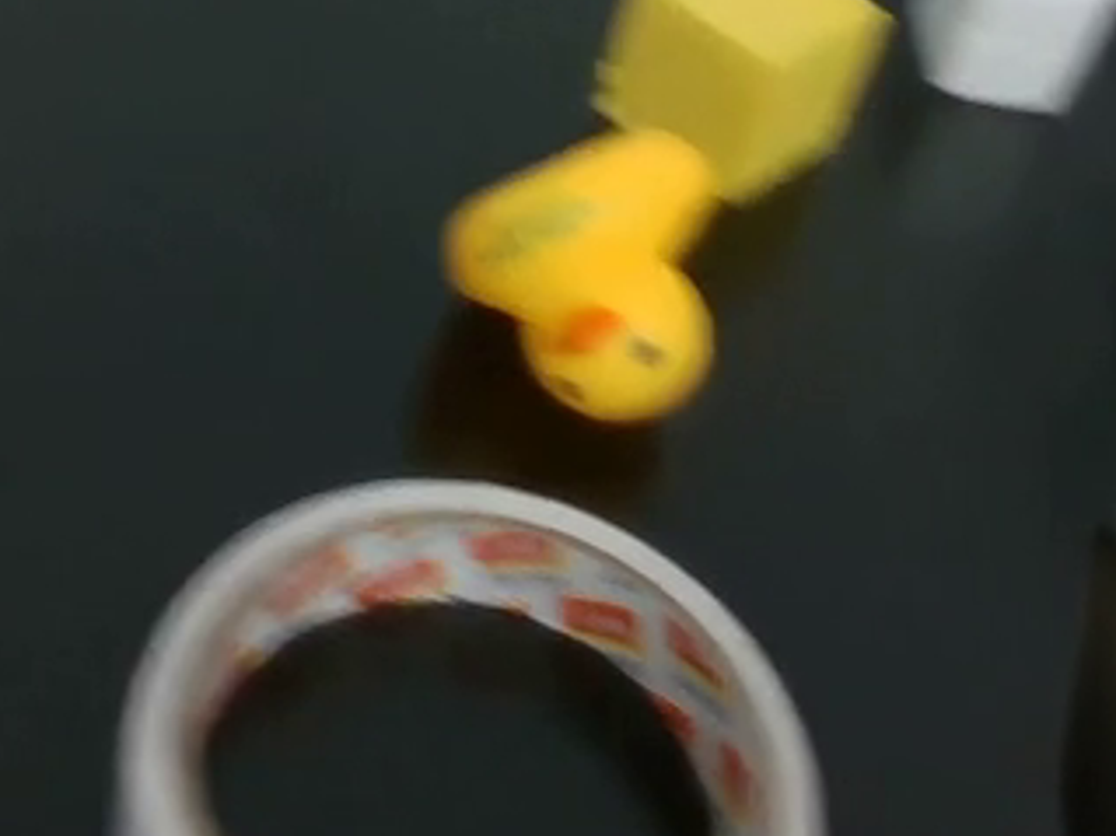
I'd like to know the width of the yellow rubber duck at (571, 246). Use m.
0.042 m
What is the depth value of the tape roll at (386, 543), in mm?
334 mm
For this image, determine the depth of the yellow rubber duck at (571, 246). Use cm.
37.4 cm
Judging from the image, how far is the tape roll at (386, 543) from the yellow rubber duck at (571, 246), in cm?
6.8 cm
